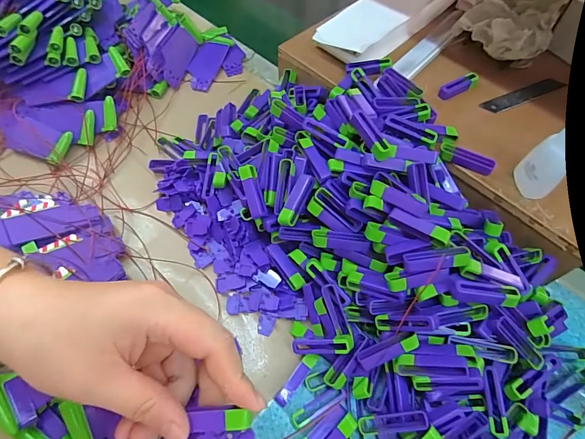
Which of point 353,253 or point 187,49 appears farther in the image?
point 187,49

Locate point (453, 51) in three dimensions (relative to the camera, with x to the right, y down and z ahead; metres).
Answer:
(0.177, -0.184, 0.403)

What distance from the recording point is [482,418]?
258 millimetres

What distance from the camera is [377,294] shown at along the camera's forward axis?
280mm

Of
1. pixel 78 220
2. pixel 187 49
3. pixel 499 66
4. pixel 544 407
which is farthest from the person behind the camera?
pixel 187 49

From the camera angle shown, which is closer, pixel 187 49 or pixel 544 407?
pixel 544 407

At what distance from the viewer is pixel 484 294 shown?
0.258 metres

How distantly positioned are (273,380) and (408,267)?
5.44 inches

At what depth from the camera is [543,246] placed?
0.998 ft

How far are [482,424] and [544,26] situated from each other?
1.230 ft

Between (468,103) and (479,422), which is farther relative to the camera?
(468,103)

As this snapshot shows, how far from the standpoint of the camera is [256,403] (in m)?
0.189

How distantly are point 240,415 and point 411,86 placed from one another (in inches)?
12.11

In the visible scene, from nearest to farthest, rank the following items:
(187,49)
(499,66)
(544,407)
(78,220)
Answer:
(544,407) < (78,220) < (499,66) < (187,49)

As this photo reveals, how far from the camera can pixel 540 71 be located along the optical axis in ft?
1.267

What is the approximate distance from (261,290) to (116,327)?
0.150m

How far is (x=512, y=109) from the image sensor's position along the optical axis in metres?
0.357

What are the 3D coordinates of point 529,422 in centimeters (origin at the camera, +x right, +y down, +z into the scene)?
(16.4, 14.0, 25.4)

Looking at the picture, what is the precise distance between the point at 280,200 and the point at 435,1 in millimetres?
304

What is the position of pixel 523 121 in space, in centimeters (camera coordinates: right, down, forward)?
(22.0, -9.4, 35.0)

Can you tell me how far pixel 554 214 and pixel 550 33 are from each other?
0.665 feet

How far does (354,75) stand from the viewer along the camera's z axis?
13.73 inches

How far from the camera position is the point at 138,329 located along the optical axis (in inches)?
7.13
